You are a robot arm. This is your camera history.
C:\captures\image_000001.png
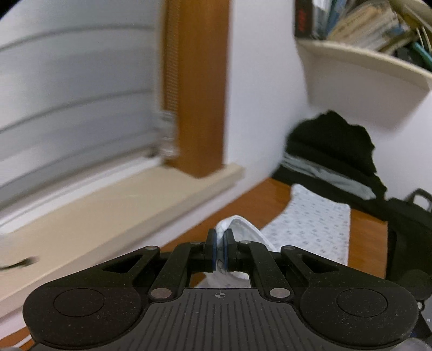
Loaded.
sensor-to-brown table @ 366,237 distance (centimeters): 38.1
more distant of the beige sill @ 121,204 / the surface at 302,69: surface at 302,69
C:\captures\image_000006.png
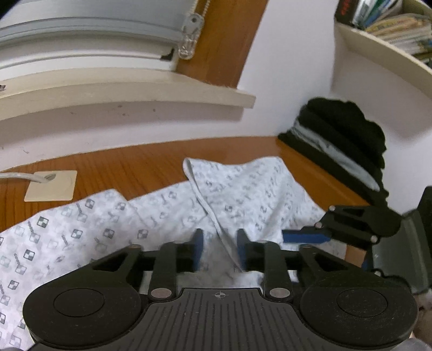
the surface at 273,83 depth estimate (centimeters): 43.8
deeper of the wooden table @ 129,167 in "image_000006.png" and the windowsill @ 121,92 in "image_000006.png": wooden table
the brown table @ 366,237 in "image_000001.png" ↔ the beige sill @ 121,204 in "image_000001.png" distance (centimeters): 51.3
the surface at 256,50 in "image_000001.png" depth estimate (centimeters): 34.5
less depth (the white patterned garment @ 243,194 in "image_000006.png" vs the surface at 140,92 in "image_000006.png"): surface at 140,92 in "image_000006.png"
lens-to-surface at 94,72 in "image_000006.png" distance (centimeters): 21.5
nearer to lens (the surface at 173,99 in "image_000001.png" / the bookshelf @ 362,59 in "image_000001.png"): surface at 173,99 in "image_000001.png"
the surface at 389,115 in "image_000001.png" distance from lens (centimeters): 56.8
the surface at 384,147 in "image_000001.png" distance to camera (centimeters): 62.8
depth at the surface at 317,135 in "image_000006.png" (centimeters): 57.4
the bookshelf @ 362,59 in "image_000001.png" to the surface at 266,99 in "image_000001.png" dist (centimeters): 43.9
